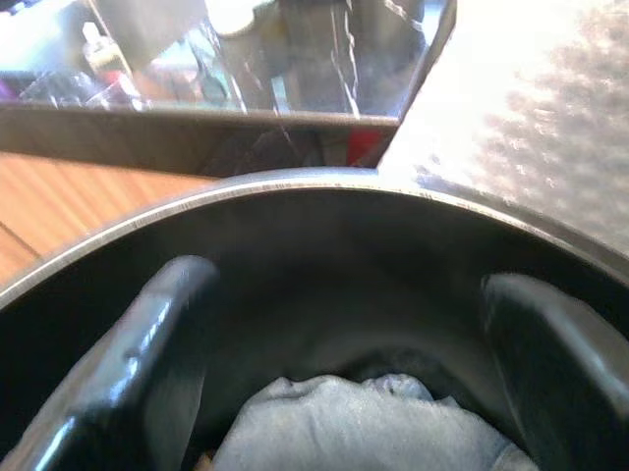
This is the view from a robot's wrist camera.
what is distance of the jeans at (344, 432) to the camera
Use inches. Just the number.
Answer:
9.7
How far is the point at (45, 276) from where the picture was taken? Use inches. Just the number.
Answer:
6.5
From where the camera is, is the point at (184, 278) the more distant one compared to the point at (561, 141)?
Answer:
No.
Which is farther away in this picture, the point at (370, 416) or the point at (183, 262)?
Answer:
point at (370, 416)
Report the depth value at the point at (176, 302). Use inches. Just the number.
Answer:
2.9
